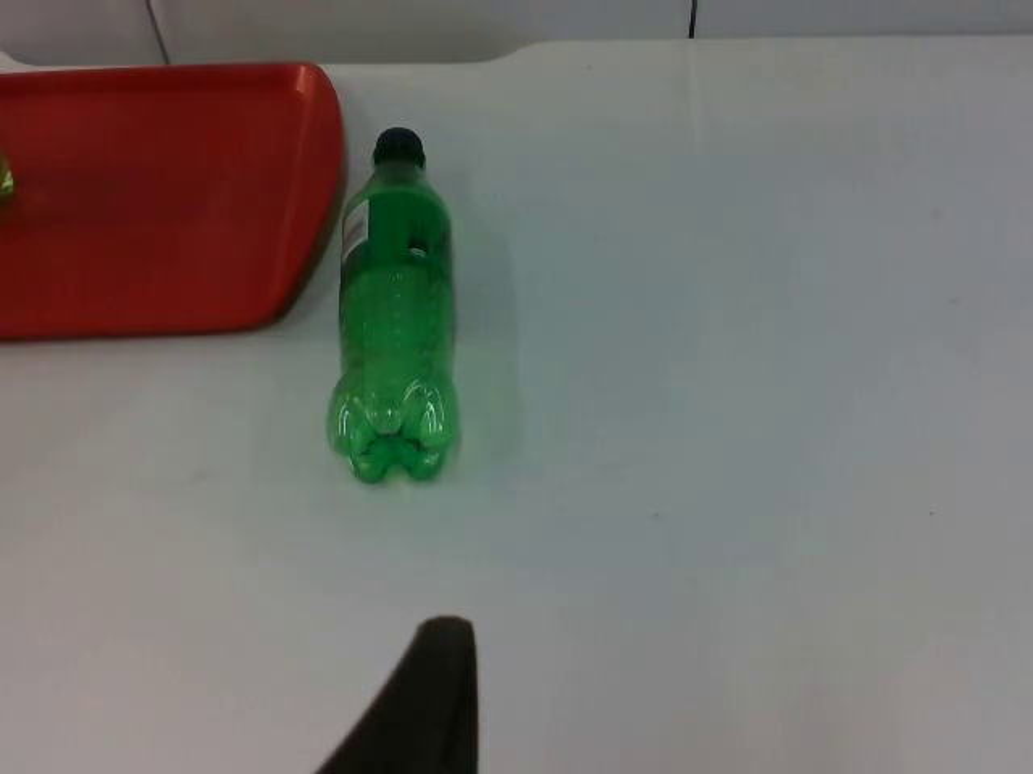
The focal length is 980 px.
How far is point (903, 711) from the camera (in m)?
0.399
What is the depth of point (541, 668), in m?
0.416
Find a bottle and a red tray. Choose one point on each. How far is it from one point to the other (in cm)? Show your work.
Bottle: pixel (393, 418), depth ~ 44.8 cm
Red tray: pixel (170, 208), depth ~ 61.5 cm
Offset in the image plane ~ 20.5 cm
Depth offset = 61.5 - 44.8 = 16.7 cm
Distance = sqrt(offset in the image plane**2 + depth offset**2) = sqrt(20.5**2 + 16.7**2) = 26.4 cm
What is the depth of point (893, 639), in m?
0.419
